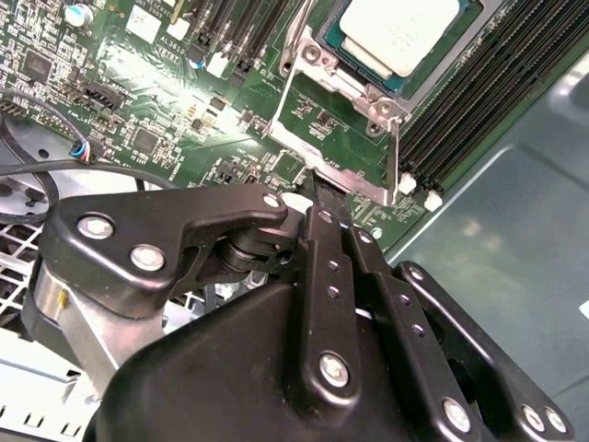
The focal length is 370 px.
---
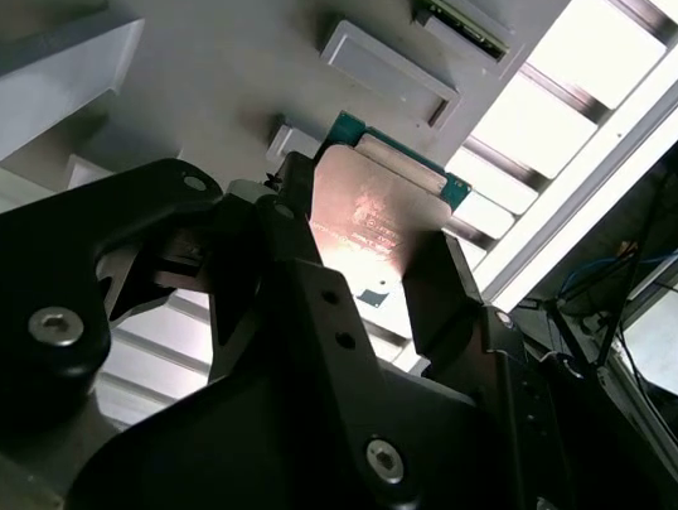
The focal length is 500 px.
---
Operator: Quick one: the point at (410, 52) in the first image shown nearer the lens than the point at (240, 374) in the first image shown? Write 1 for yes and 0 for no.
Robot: 0
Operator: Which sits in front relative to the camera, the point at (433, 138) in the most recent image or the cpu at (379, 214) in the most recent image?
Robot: cpu at (379, 214) in the most recent image
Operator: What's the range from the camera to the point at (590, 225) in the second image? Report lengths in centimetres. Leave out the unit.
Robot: 25.6
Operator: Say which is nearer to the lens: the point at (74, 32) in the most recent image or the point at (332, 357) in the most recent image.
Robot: point at (332, 357) in the most recent image
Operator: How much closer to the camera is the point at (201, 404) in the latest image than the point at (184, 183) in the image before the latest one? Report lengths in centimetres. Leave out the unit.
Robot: 14.5
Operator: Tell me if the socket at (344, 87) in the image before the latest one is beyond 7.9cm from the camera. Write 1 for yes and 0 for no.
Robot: 1
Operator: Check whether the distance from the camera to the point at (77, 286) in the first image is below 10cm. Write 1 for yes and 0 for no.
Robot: 1
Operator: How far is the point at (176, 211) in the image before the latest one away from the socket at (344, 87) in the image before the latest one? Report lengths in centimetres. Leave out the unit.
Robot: 12.4
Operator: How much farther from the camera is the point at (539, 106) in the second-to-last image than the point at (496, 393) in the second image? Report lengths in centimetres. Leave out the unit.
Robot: 10.0
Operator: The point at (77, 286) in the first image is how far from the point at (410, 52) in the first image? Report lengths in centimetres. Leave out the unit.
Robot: 16.6
